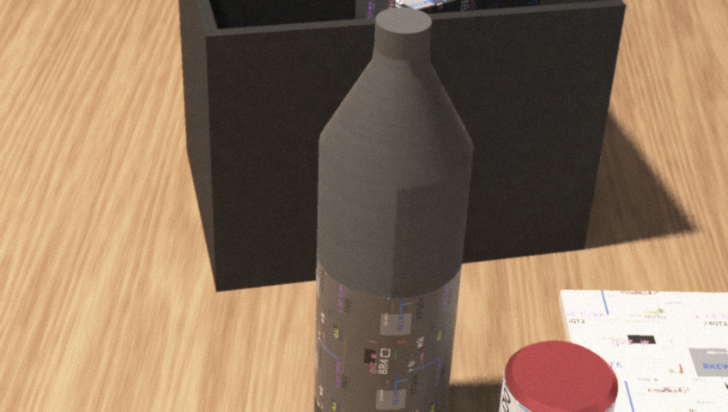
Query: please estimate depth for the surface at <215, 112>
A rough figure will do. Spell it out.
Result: eight hundred eighty-four millimetres
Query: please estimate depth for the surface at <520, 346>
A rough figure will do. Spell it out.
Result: nine hundred thirty-eight millimetres
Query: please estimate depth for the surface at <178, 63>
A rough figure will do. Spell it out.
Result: one thousand two hundred sixty-two millimetres
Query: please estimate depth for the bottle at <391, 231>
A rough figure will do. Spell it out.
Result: seven hundred eight millimetres
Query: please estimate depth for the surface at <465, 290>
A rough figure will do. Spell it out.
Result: nine hundred eighty-nine millimetres
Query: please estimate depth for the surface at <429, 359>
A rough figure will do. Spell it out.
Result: seven hundred seventy-five millimetres
